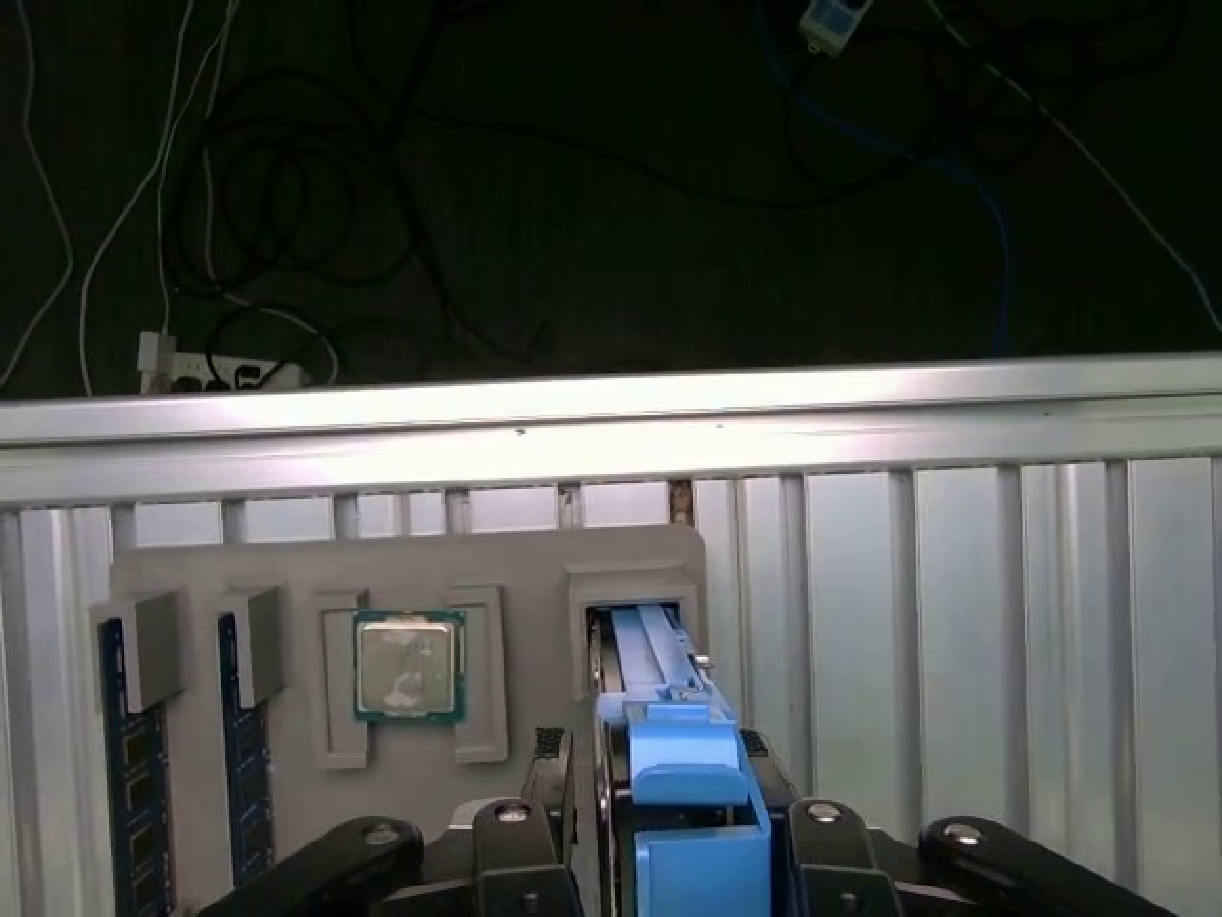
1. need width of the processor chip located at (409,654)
The processor chip located at (409,654): about 1.4 inches.
